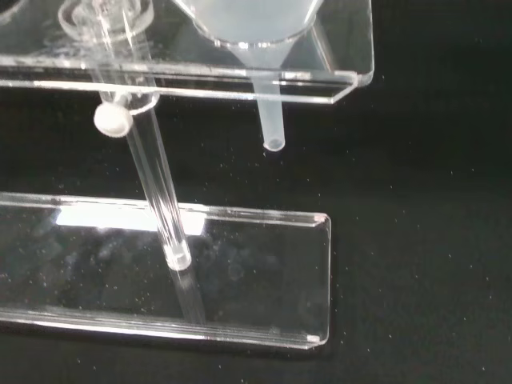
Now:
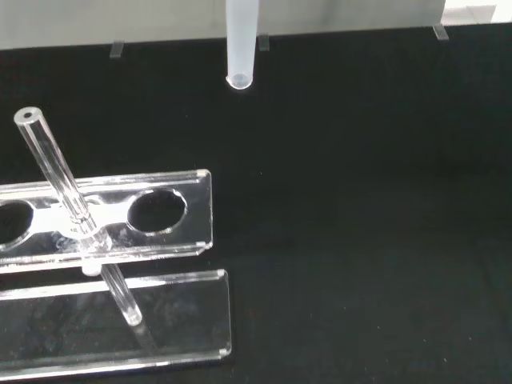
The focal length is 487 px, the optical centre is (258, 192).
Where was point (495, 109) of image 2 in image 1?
out of view
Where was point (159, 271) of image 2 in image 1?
[225, 203]
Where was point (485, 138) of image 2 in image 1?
out of view
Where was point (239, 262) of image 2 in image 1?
[346, 209]
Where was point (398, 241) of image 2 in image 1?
out of view
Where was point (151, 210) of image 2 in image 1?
[222, 126]
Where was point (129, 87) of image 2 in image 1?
out of view
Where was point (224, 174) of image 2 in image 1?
hidden
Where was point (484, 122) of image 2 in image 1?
out of view
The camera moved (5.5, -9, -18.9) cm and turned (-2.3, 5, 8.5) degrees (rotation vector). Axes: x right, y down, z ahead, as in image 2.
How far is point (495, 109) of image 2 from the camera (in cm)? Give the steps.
Match in image 1: out of view, so can't triangulate
Estimated depth ≈ 71.0 cm
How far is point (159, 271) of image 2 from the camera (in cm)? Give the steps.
Match in image 1: (225, 203)
Lens distortion: small
Without the rotation = (225, 203) rotated by (2.3, -5, -8.5) degrees = (183, 191)
Parallax in y = 191 - 271 = -80 px
Pixels from centre = 191 - 192 = -1 px
Depth = (focal length * move down - pixels from centre * move ahead) / parallax = (487 * (-9) - (-1) * (-18.9)) / (-80) = (-4383 - 18.9) / (-80) = -4401.9 / (-80) = 55.0 cm
